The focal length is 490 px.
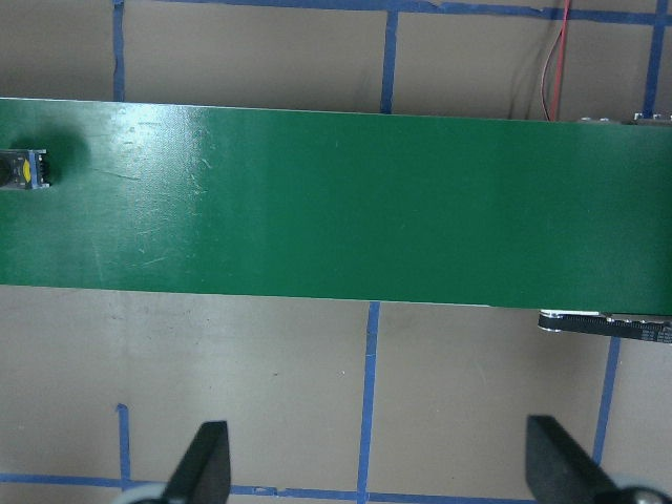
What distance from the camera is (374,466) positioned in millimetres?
501

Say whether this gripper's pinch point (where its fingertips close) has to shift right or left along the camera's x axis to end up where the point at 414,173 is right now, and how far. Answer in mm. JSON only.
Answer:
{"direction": "right", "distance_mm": 47}

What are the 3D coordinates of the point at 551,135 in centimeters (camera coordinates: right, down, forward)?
(16.3, -8.9, 37.3)

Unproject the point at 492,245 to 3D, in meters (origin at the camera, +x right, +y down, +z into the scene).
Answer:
(0.123, -0.006, 0.387)

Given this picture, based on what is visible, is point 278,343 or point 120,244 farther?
point 278,343

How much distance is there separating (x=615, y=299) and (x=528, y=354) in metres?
0.111

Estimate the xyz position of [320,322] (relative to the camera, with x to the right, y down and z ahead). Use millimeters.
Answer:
(-17, 69, 476)

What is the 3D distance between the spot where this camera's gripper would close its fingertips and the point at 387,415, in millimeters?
350

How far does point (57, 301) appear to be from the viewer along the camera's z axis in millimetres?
475

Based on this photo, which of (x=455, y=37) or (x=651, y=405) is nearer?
(x=455, y=37)

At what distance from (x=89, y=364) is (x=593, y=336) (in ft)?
1.632

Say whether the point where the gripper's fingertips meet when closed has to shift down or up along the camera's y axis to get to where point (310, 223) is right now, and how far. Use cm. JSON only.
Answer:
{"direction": "up", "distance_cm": 8.1}

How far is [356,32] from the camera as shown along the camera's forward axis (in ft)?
1.410

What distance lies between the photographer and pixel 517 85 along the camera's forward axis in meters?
0.436

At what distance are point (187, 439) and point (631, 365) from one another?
1.479 feet

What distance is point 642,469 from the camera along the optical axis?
0.500 metres

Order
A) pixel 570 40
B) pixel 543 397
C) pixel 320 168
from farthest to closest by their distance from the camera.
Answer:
pixel 543 397 → pixel 570 40 → pixel 320 168

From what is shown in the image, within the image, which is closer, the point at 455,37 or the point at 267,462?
the point at 455,37

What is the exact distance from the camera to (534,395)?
487 mm

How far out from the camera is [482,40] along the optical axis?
0.430 meters

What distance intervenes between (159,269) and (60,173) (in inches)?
4.16

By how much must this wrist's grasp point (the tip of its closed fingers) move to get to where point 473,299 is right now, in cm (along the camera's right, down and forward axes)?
(9.7, -1.9, 23.5)

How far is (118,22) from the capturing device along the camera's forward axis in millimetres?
431

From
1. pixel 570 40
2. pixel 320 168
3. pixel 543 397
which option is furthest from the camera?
pixel 543 397

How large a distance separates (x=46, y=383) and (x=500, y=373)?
0.453 m

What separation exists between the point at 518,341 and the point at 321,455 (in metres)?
0.228

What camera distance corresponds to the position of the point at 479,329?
18.71 inches
